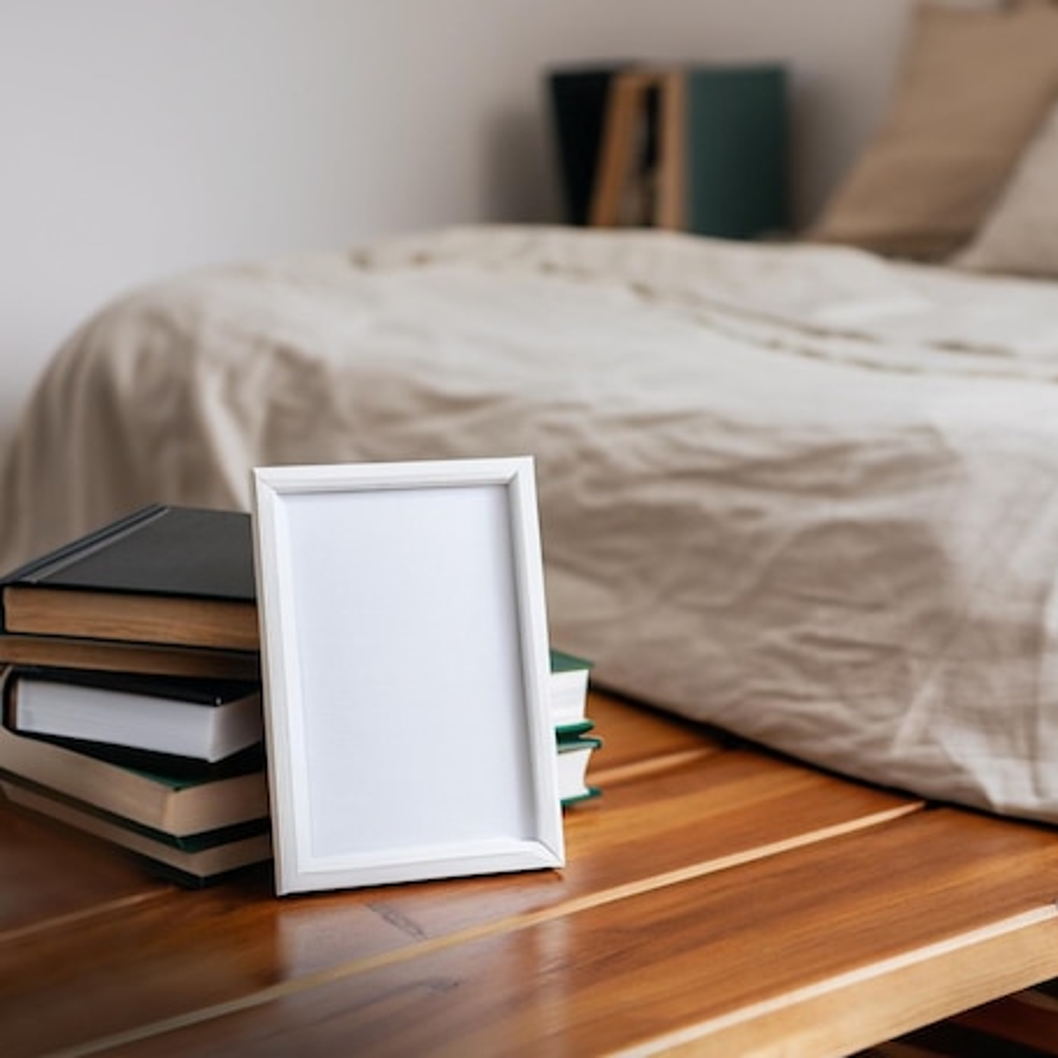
If I'm looking through this camera, how far away is the blank white frame insert, in m? Leave out the unit.
1.39
Okay, and how long is the green book located at (x=735, y=149), in m? Leave out the unit.
0.22
Teleop here, how wide is the green book located at (x=735, y=149) so I can set the jaws, in m? Leave out the unit.
0.13
How long is the blank white frame insert, as best you can tell, in m? Leave out the unit.
0.21
